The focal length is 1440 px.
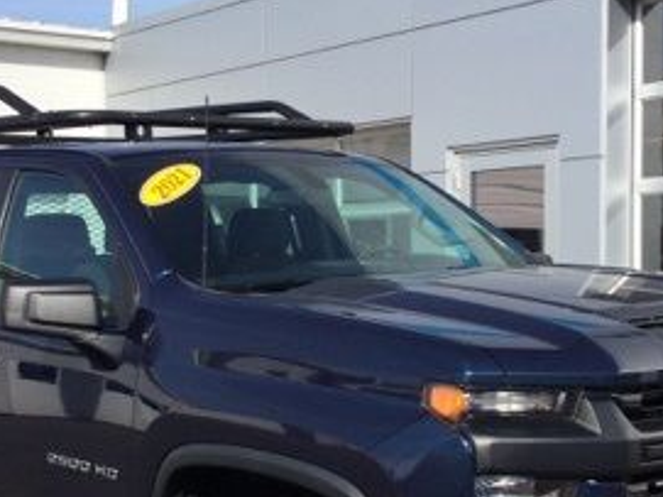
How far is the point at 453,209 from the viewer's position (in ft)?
18.3

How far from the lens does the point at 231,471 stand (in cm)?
406

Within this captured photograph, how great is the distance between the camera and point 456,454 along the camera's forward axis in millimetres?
3377

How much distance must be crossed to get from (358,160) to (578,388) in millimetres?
2209

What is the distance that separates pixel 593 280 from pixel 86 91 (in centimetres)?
1099

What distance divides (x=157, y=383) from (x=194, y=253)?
48 cm

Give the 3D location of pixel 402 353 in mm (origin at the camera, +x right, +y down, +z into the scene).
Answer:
(176, 261, 3567)

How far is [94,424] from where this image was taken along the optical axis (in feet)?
14.5

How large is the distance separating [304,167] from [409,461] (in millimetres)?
1915

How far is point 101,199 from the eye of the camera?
4680 mm

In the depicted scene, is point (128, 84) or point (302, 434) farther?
point (128, 84)

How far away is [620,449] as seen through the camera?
3.43 metres

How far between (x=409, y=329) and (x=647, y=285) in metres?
1.11

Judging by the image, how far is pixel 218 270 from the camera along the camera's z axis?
4.47 meters

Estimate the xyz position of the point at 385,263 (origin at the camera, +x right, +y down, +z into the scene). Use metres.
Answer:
(0.18, 0.05, 4.82)

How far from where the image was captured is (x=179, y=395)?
411 centimetres

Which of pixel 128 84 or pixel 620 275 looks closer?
pixel 620 275

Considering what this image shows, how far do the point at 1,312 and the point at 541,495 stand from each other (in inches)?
73.1

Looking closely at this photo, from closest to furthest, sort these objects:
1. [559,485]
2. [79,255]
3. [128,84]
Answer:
[559,485]
[79,255]
[128,84]

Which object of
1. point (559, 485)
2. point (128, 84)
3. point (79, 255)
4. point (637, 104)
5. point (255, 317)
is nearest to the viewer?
point (559, 485)

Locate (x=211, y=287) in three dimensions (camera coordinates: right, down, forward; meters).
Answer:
(-0.36, 0.12, 4.35)

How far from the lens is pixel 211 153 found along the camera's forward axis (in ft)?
16.4
